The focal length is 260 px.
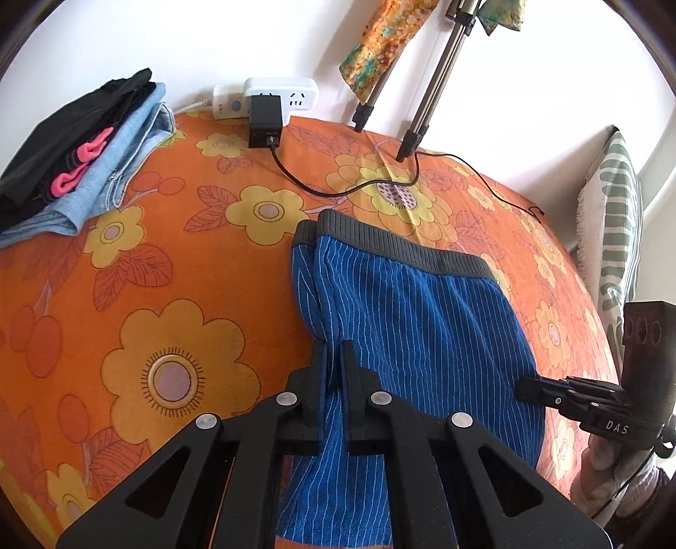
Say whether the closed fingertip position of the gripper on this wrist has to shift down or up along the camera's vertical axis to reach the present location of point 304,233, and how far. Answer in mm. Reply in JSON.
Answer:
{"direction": "up", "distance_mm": 70}

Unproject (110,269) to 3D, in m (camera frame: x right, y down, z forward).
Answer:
(-0.174, -0.008, 0.146)

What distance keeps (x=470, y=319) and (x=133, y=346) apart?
240 millimetres

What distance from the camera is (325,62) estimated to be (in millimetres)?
284

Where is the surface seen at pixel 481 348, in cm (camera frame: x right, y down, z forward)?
(11.1, 5.1, 16.9)

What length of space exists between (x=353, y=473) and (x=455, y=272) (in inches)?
6.78

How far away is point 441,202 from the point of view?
323 mm

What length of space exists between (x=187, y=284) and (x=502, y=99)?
22.77 inches

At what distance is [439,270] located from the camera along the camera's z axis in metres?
0.20

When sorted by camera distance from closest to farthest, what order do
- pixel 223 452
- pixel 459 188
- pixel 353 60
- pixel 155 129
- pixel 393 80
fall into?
pixel 223 452 < pixel 155 129 < pixel 353 60 < pixel 393 80 < pixel 459 188

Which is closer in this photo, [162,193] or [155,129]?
[162,193]

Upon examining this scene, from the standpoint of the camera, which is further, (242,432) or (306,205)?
(306,205)

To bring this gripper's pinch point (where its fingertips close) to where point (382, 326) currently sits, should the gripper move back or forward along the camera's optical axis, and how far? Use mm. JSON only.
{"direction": "forward", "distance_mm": 39}

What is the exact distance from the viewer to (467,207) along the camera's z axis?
346 mm

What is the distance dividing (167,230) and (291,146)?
0.19 metres

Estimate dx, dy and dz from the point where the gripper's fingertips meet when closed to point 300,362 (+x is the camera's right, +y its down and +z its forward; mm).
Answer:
(-21, 16, 26)

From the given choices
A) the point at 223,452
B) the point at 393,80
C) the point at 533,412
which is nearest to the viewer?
the point at 223,452

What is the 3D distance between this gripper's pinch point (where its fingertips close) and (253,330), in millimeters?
59

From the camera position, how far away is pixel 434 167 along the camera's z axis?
395 mm

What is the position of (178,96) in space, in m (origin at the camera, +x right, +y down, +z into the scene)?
(-0.240, -0.284, 0.273)

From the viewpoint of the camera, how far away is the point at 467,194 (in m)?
0.38

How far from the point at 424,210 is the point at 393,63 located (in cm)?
23.1

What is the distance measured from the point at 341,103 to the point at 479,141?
297mm

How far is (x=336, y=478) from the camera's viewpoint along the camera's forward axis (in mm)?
101

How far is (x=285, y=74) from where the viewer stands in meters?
0.29

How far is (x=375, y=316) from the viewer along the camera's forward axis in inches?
6.77
